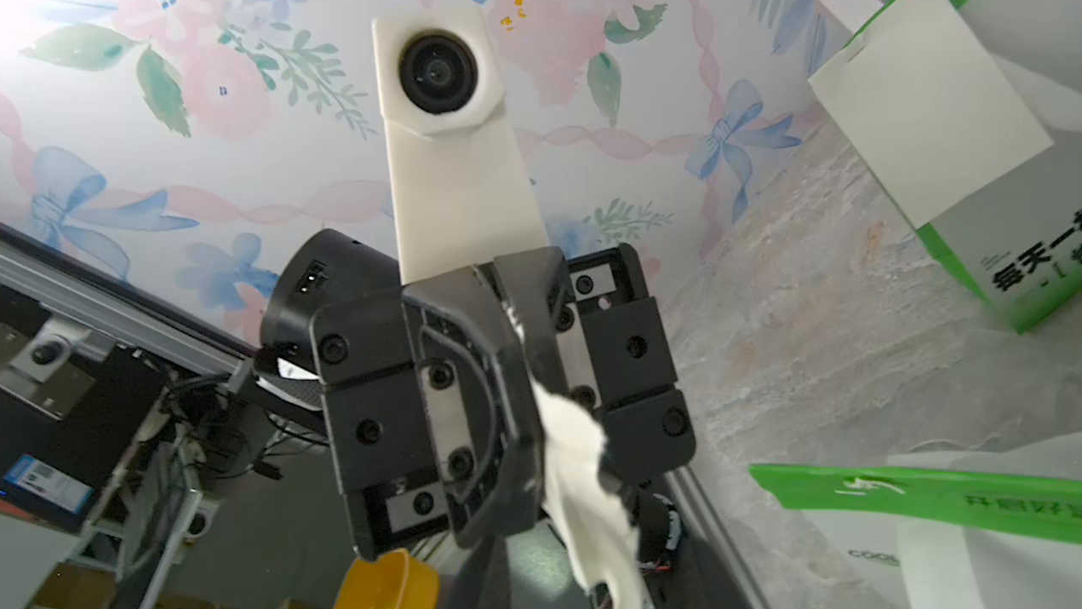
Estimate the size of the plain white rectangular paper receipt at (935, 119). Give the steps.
Real size ≈ 12.5 cm
Edge pixels: (868, 27), (983, 185)
Size in the image = √((983 - 868)² + (185 - 27)²) = 195 px
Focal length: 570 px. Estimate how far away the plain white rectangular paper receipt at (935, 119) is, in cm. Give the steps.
Distance = focal length · real size / size in the image = 570 · 12.5 / 195 = 36.5 cm
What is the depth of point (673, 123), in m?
0.777
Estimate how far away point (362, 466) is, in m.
0.153
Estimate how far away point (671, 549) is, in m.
0.589
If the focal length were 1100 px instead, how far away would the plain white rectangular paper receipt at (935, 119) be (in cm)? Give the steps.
Distance = focal length · real size / size in the image = 1100 · 12.5 / 195 = 70.5 cm
